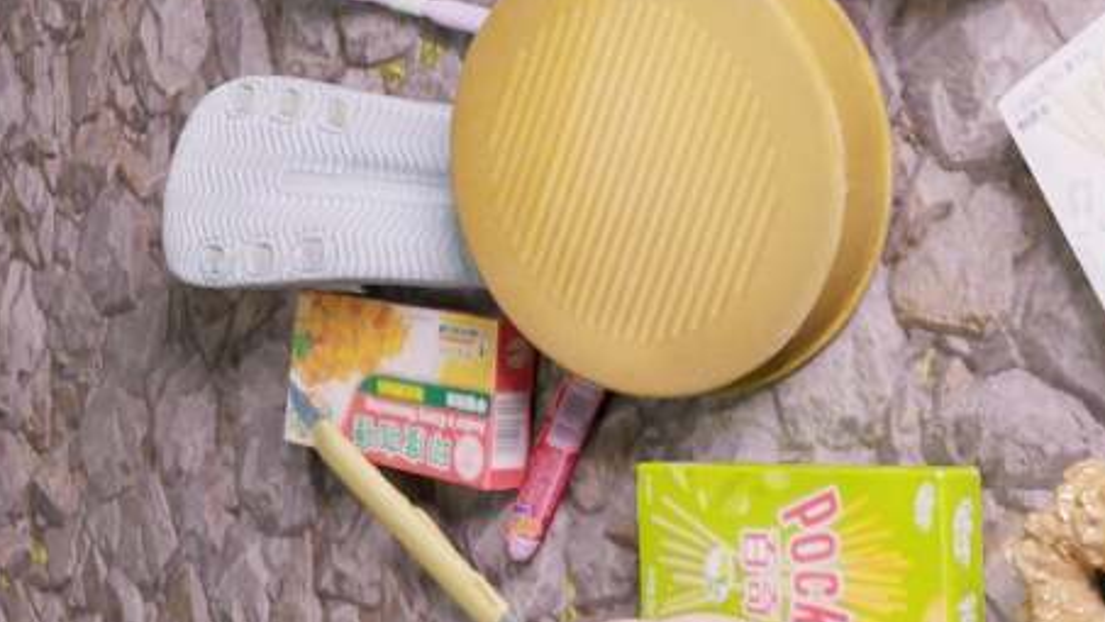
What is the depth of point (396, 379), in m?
1.051
